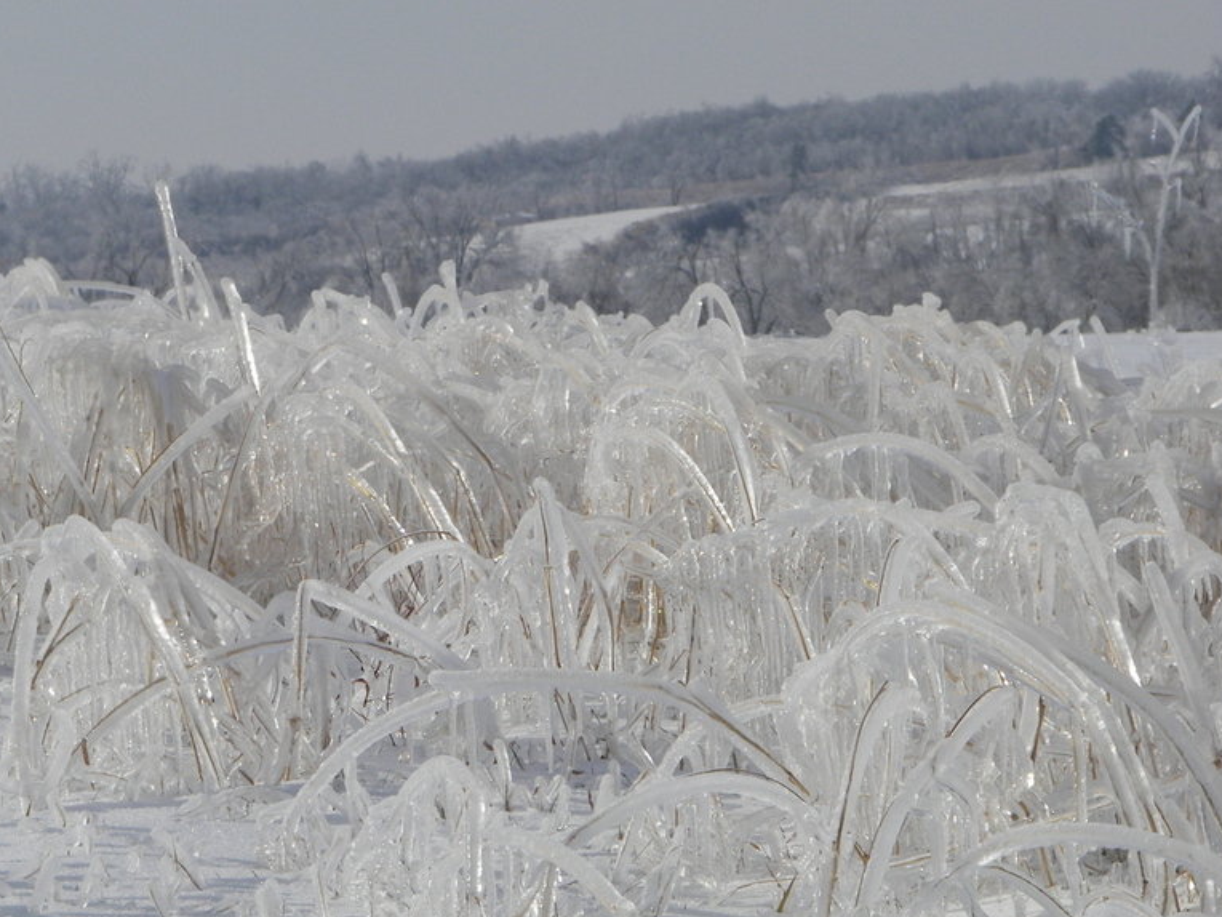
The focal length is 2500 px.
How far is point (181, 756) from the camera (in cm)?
160.1
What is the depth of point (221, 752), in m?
1.60
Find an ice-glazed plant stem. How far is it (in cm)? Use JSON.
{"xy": [1163, 199], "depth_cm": 315.1}
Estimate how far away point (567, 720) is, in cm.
163.0
